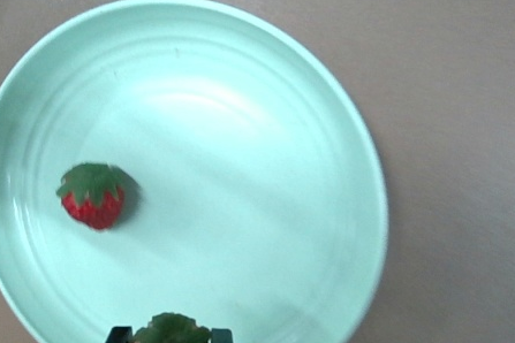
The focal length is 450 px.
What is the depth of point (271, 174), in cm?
21.1
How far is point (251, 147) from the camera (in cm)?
21.0
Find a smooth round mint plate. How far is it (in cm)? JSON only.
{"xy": [249, 231], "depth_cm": 22.1}
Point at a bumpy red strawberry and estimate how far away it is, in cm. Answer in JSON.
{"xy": [91, 191], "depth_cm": 20.8}
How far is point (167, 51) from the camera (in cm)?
20.4
